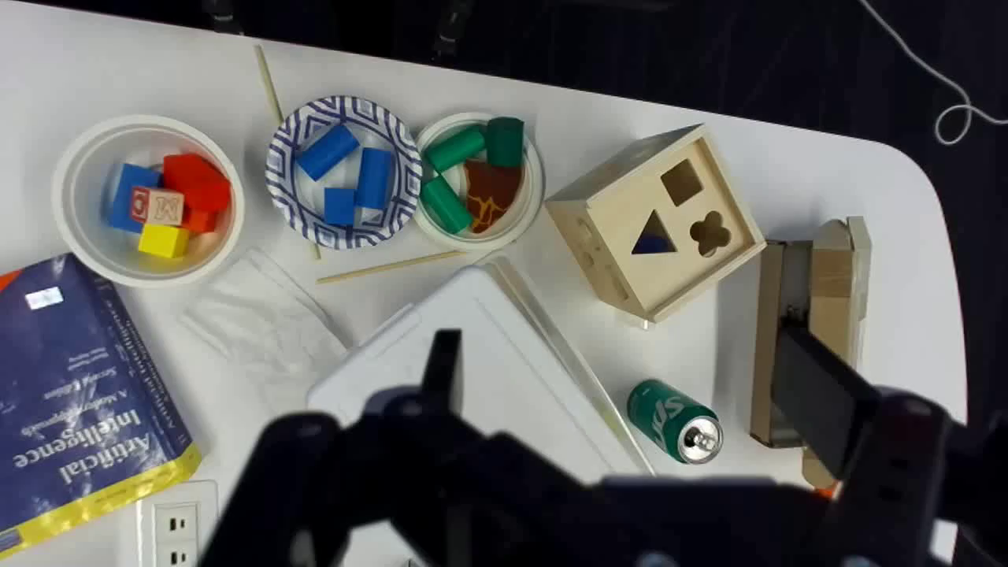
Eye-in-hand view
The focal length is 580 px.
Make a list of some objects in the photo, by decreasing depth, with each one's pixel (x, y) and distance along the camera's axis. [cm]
1. white plastic bowl: [528, 201]; 65.0 cm
2. green cylinder block: [437, 196]; 61.4 cm
3. green cylinder block: [469, 141]; 61.4 cm
4. green cylinder block: [504, 137]; 61.3 cm
5. green soda can: [687, 429]; 61.0 cm
6. blue block: [372, 190]; 60.1 cm
7. blue block: [339, 202]; 59.9 cm
8. blue patterned paper bowl: [299, 198]; 59.8 cm
9. blue block: [323, 155]; 58.6 cm
10. wooden shape sorter box: [657, 224]; 56.7 cm
11. white plastic box: [520, 378]; 55.5 cm
12. red block: [194, 220]; 55.3 cm
13. blue textbook: [90, 428]; 54.9 cm
14. yellow block: [164, 241]; 54.2 cm
15. red block: [203, 187]; 54.2 cm
16. blue block: [131, 176]; 53.3 cm
17. white plastic bowl: [85, 178]; 52.4 cm
18. wooden letter block: [150, 205]; 52.0 cm

